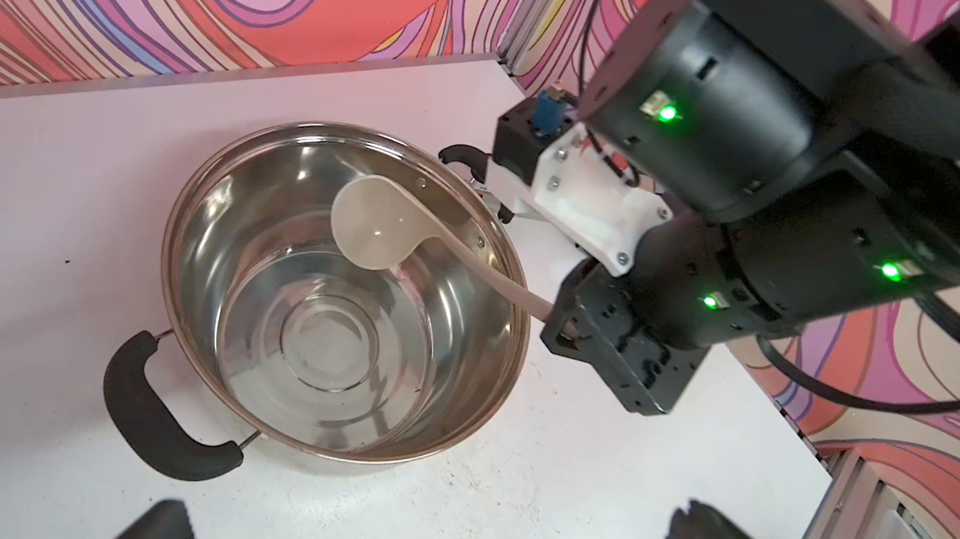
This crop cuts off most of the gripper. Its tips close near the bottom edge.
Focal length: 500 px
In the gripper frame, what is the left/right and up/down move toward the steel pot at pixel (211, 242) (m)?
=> left 0.163 meters, then down 0.074 meters
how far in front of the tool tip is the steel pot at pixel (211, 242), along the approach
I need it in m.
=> 0.266 meters
